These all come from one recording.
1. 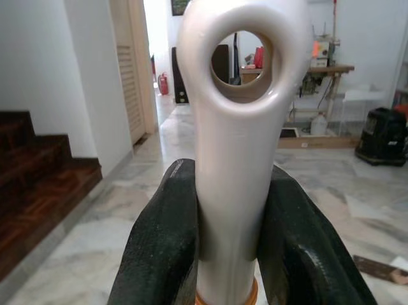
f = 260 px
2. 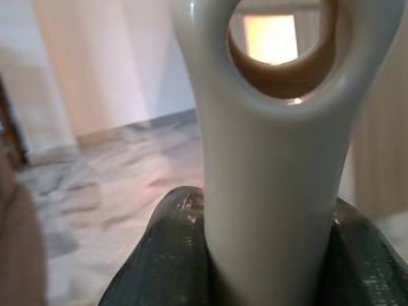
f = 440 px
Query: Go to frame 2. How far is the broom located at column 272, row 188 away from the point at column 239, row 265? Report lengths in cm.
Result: 1.4 centimeters
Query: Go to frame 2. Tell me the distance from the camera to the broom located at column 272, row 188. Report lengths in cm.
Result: 6.0 centimeters
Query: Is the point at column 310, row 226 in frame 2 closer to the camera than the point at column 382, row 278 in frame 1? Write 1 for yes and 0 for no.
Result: 1
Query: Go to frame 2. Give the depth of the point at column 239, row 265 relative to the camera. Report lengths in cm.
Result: 6.6 centimeters
